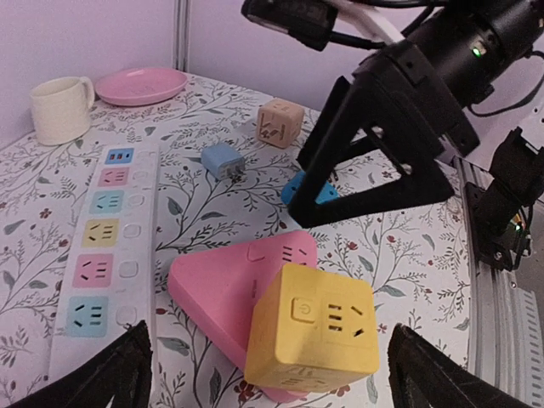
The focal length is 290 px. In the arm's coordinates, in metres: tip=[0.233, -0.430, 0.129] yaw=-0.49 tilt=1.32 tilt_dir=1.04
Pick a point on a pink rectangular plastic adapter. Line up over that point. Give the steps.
Pink rectangular plastic adapter: at (218, 285)
Spot straight below the gripper: (243, 403)
Offset right in the image ≈ -0.026 m
Offset up in the image ≈ 0.074 m
Image right, in the arm's axes = (cos(yaw), sin(yaw)) = (cos(-0.49), sin(-0.49)) = (0.882, -0.471)
Image up, in the arm's axes = (-sin(yaw), cos(yaw)) = (0.471, 0.882)
Move = offset right × image right + offset up × image up = -0.026 × (0.882, -0.471) + 0.074 × (0.471, 0.882) = (0.012, 0.078) m
Target = tip + move = (0.233, -0.430) + (0.012, 0.078) = (0.245, -0.352) m
Distance to move = √(0.012² + 0.078²) = 0.079 m
Lined up already (within 0.02 m)? 0.079 ≥ 0.02, so no
